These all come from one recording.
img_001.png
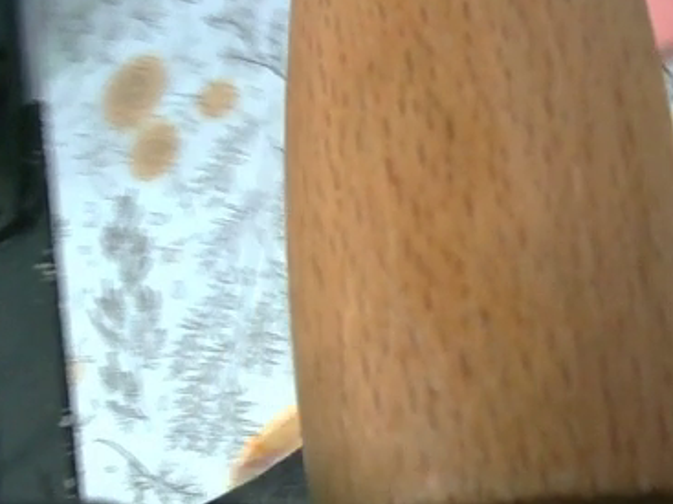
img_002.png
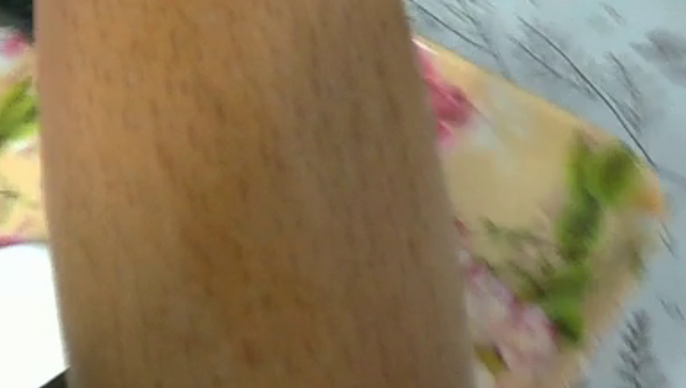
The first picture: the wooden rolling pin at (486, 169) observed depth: 0.066 metres
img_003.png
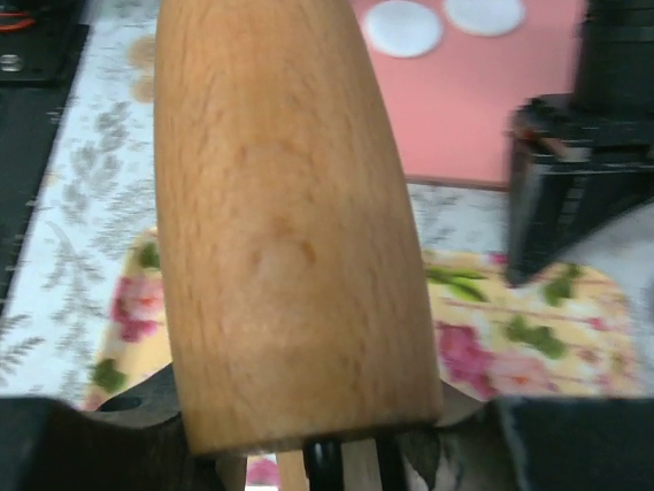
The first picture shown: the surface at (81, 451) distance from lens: 0.351 metres
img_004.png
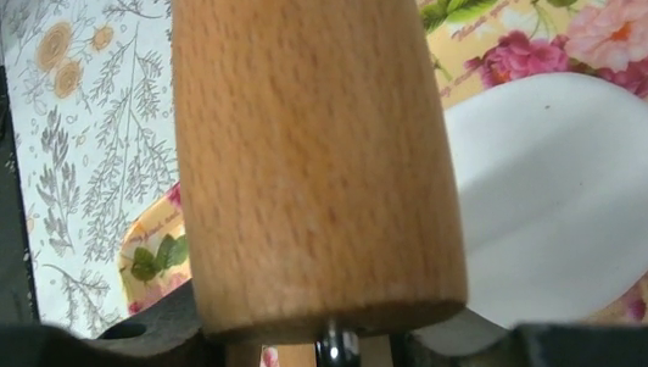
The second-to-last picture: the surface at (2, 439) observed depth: 0.031 metres
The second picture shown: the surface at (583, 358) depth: 0.220 metres
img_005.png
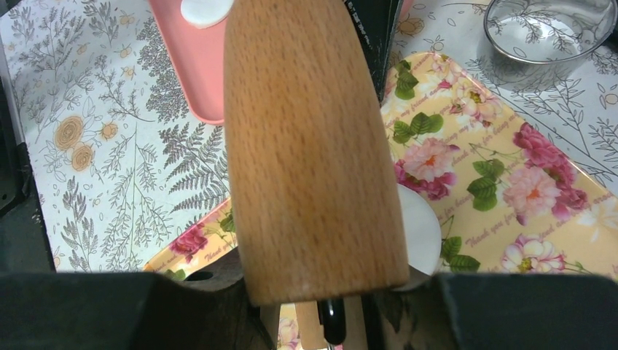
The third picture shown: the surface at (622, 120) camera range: 0.233 metres
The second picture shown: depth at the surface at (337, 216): 0.065 metres
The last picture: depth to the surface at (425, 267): 0.191 metres
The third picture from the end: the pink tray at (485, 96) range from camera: 0.378 metres
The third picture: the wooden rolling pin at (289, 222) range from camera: 0.060 metres
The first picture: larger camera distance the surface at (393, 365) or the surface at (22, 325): the surface at (22, 325)
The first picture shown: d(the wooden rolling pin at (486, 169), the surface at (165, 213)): 0.315 metres
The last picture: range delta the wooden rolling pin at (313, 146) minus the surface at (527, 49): -0.161 metres
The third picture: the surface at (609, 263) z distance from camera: 0.322 metres
